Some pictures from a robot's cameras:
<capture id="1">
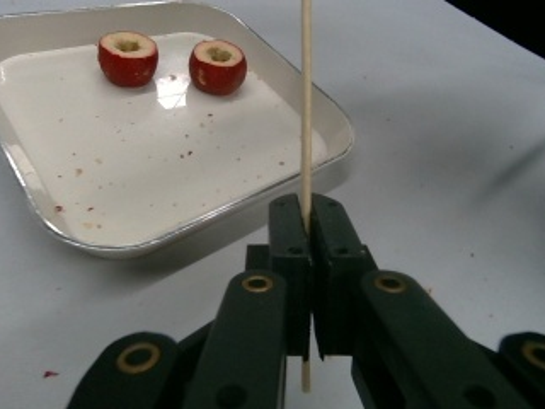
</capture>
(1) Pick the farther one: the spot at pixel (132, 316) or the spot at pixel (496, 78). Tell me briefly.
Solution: The spot at pixel (496, 78).
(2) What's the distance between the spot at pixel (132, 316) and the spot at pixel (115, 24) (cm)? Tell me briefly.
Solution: Roughly 17.1cm in a straight line.
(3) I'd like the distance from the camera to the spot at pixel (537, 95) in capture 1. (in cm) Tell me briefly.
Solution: Depth: 32.3cm.
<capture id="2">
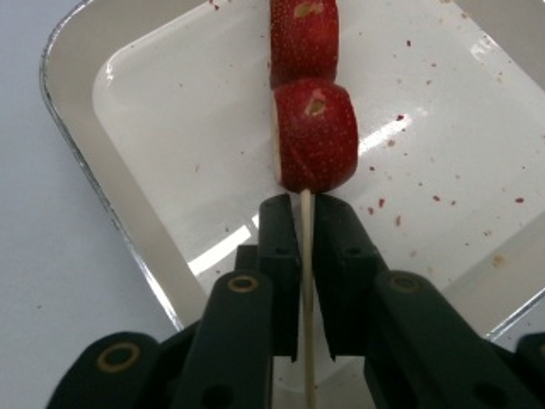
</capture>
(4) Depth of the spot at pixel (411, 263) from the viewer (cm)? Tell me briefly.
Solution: 11.3cm from the camera.
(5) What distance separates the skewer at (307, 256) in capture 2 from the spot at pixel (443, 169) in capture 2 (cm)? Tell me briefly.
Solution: ~6.4cm
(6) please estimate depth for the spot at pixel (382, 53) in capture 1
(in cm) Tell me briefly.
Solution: I'd say 30.0cm.
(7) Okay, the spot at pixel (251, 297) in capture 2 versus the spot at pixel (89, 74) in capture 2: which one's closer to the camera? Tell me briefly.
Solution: The spot at pixel (251, 297) in capture 2 is closest.
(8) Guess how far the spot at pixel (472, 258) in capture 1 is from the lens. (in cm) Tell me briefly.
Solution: Its depth is about 18.1cm.
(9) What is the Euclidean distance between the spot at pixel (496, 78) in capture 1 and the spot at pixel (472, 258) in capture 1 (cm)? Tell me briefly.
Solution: The distance is about 22.0cm.
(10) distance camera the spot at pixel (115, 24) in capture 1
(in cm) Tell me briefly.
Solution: About 20.9cm from the camera.
